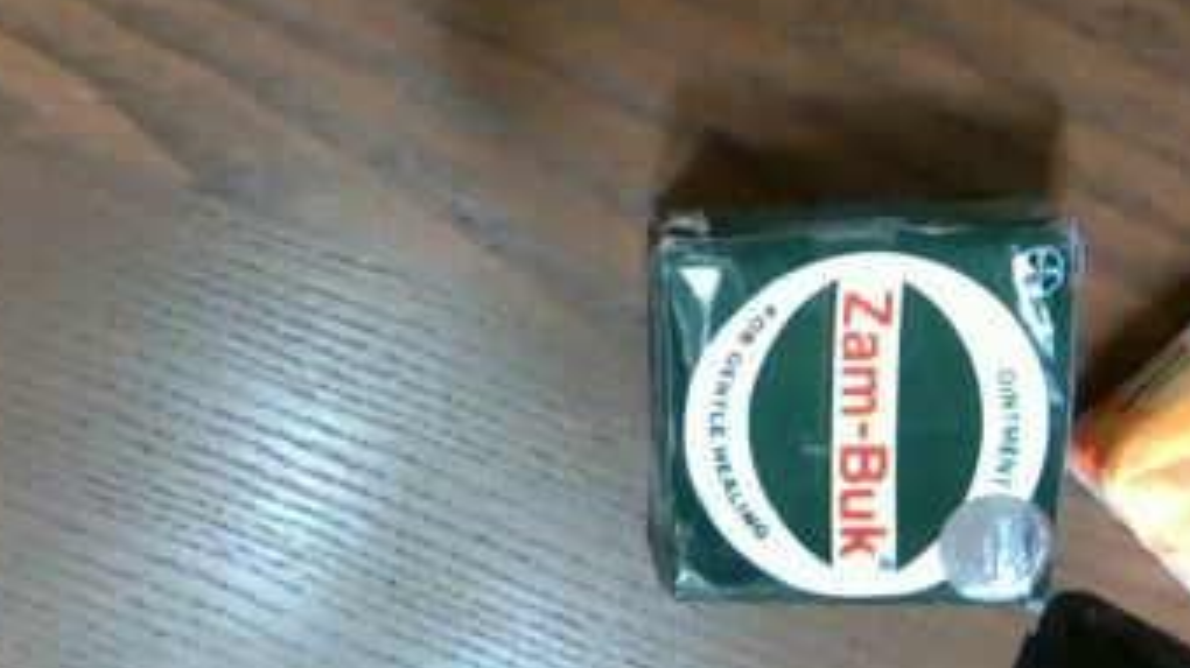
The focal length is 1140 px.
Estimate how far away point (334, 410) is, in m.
0.211
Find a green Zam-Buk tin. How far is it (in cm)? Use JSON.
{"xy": [859, 330], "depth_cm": 17.2}
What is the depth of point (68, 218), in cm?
21.0
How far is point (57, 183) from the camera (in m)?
0.209
